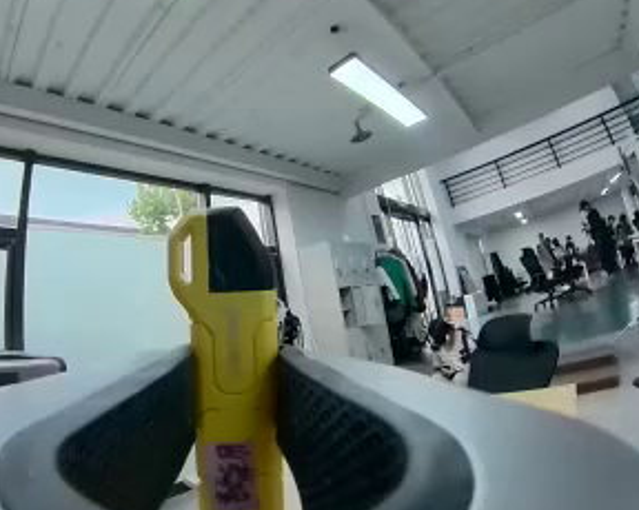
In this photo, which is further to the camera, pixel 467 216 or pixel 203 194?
pixel 467 216

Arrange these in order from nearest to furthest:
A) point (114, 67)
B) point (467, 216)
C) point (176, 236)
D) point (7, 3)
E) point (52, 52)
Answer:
1. point (176, 236)
2. point (7, 3)
3. point (52, 52)
4. point (114, 67)
5. point (467, 216)

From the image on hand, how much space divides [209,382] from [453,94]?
361.3cm

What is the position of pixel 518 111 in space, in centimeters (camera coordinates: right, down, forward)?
(229.7, -148.0, 342.8)

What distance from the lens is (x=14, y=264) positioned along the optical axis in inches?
67.48

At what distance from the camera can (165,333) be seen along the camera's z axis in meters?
2.641

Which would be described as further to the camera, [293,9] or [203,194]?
[203,194]

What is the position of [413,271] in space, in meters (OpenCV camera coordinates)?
(1.319, 0.248, 4.837)

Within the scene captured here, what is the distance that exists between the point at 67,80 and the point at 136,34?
0.683 m

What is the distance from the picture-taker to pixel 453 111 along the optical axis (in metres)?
3.090

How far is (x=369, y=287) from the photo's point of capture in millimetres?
3605

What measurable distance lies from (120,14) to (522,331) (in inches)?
101.65

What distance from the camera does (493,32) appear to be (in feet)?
7.264

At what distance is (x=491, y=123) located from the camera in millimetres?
3583

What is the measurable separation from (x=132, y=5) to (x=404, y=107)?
2.003 metres

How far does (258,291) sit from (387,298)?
4.524 metres

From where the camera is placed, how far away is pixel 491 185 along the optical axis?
5628mm

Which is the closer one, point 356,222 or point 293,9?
point 293,9

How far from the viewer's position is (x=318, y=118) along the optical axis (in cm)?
299.4

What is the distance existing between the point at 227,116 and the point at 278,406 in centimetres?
289.1

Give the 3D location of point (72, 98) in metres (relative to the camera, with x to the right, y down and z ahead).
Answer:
(-1.785, -1.101, 1.830)

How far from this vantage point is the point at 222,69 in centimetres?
202.0

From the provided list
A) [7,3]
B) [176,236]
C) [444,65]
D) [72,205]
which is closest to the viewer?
[176,236]
